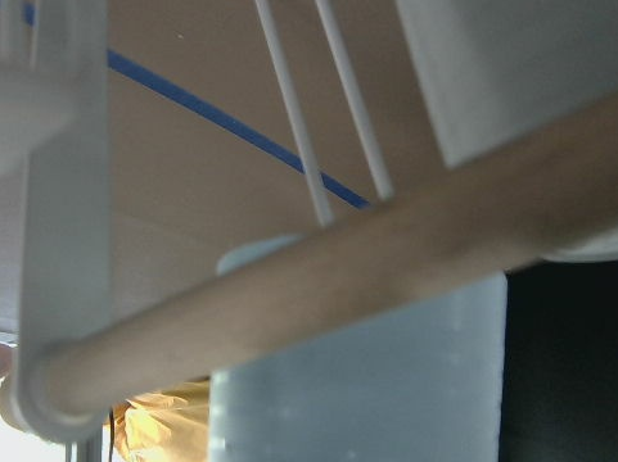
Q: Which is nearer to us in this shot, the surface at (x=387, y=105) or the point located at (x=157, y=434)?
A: The surface at (x=387, y=105), by the look of it.
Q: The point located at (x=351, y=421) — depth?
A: Looks like 10 centimeters.
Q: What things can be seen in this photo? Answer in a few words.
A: wooden rod, white bars and panels, pale blue-grey object, blue stripe, yellow material
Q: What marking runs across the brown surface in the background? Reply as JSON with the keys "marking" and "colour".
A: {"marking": "stripe", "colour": "blue"}
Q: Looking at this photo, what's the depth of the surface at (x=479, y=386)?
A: That's 11 centimeters.
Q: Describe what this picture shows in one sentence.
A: A blurry close-up shows a light wooden rod crossing in front of pale plastic-looking parts and thin white bars, with a brown surface bearing a blue stripe behind them.
